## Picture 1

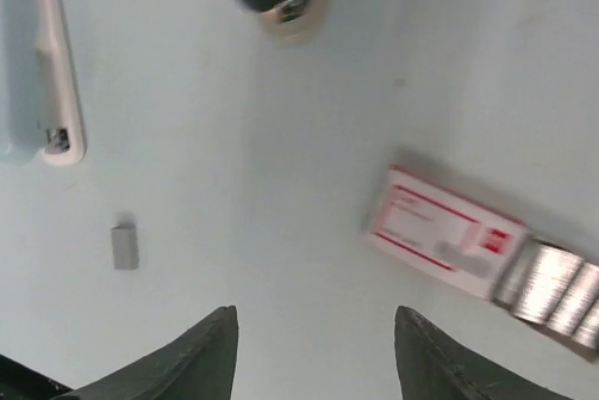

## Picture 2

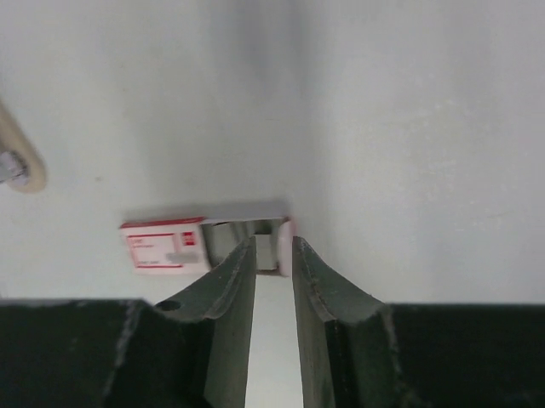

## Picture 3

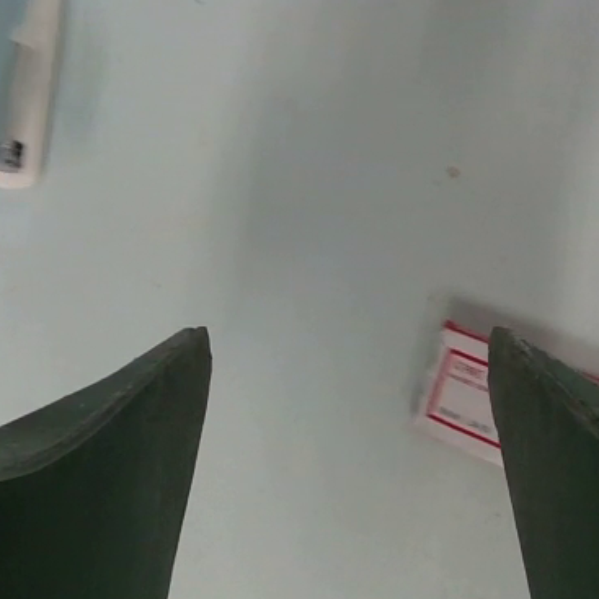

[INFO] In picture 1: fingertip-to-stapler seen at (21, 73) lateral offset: Left by 15.6 centimetres
